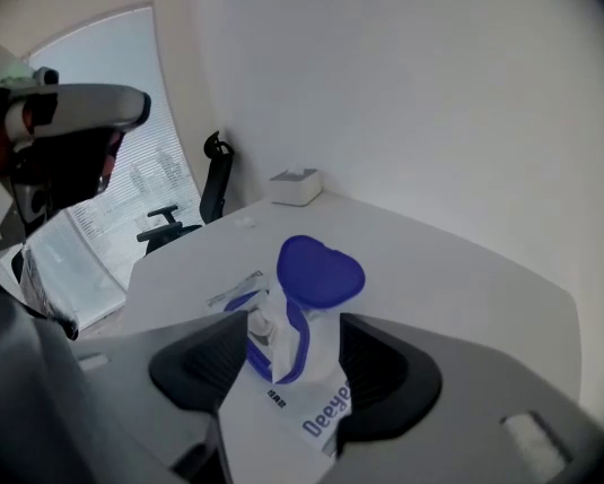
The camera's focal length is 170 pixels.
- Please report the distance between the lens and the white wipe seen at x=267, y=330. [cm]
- 15.2 cm
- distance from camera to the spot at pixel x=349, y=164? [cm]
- 39.1 cm
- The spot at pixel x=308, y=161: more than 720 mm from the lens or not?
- nope
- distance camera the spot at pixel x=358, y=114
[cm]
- 29.7 cm
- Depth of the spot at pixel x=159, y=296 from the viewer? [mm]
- 244 mm
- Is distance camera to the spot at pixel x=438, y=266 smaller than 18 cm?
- nope
